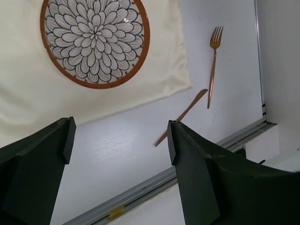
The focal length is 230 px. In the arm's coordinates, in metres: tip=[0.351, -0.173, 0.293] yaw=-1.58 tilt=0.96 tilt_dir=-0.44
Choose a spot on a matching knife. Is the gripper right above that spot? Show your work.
Matching knife: at (181, 116)
Going straight down, the gripper lands at: (44, 102)
Gap right in the picture ~ 0.318 m
Gap up in the picture ~ -0.041 m
Picture right, in the arm's axes = (cos(yaw), sin(yaw)) = (cos(-1.58), sin(-1.58)) = (-0.009, -1.000)
Picture up, in the arm's axes = (-sin(yaw), cos(yaw)) = (1.000, -0.009)
Move = gap right * picture right + gap up * picture up = 0.318 * (-0.009, -1.000) + (-0.041) * (1.000, -0.009) = (-0.044, -0.318) m
New position = tip + move = (0.351, -0.173) + (-0.044, -0.318) = (0.307, -0.491) m
Length of the move = sqrt((-0.044)**2 + (-0.318)**2) = 0.321 m
Lined up (within 0.02 m)? 0.321 >= 0.02, so no
